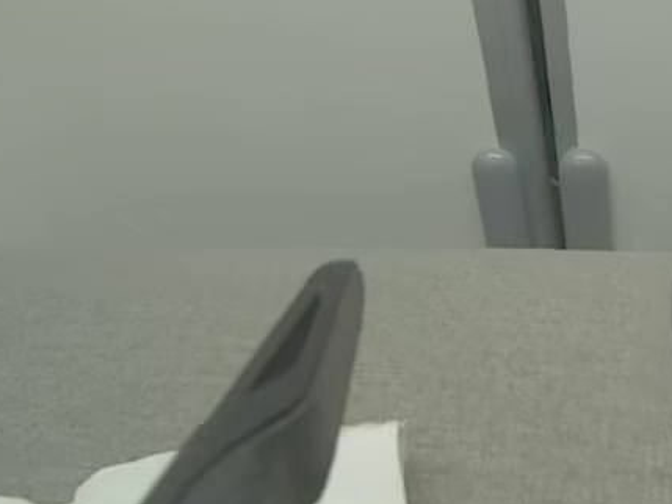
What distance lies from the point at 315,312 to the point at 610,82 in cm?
50.4

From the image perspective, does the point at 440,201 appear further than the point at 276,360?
Yes

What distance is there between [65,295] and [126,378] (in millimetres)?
87

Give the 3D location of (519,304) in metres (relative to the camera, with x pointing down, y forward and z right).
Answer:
(0.020, 0.287, 0.068)

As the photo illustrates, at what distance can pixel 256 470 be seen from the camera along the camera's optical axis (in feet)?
0.249

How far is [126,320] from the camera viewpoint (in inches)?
13.55

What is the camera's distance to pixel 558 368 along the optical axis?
9.82 inches

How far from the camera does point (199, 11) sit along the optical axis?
0.648 m

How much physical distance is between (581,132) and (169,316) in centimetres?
36.8

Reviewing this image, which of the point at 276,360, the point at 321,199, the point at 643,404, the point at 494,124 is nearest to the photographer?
the point at 276,360

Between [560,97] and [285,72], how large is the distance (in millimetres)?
227

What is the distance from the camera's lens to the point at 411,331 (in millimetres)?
288

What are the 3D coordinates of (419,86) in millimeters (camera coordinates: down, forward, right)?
(-131, 609, 64)

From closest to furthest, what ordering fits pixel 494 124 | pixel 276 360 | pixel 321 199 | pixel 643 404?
pixel 276 360 → pixel 643 404 → pixel 494 124 → pixel 321 199

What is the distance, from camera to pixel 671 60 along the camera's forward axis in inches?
20.00

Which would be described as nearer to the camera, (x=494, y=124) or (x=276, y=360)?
(x=276, y=360)

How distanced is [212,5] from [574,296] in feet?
1.492

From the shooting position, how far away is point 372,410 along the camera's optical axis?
256 mm

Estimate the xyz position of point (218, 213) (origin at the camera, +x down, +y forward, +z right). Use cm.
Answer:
(-3.8, 78.4, -11.1)

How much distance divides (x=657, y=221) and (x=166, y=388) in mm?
442

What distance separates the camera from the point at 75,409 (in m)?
0.299

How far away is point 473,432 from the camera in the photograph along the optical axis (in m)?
0.236

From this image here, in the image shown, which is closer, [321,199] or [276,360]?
[276,360]
